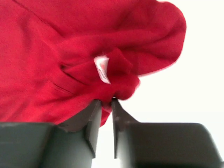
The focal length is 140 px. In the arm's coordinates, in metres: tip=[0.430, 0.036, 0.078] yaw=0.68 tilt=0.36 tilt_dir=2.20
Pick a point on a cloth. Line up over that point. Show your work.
Cloth: at (70, 45)
Where the gripper would land: (107, 75)
Offset right in the picture ≈ -0.040 m
Offset up in the picture ≈ 0.051 m
Picture right, in the arm's axes = (cos(yaw), sin(yaw)) = (cos(0.68), sin(0.68)) = (0.778, 0.629)
Picture up, in the arm's axes = (-sin(yaw), cos(yaw)) = (-0.629, 0.778)
Move = offset right · picture right + offset up · picture up = -0.040 · (0.778, 0.629) + 0.051 · (-0.629, 0.778) = (-0.063, 0.015) m
New position = tip + move = (0.430, 0.036) + (-0.063, 0.015) = (0.367, 0.051) m
Length of the move = √((-0.063)² + 0.015²) = 0.065 m
Lined up to begin with (within 0.02 m)? 0.065 ≥ 0.02, so no
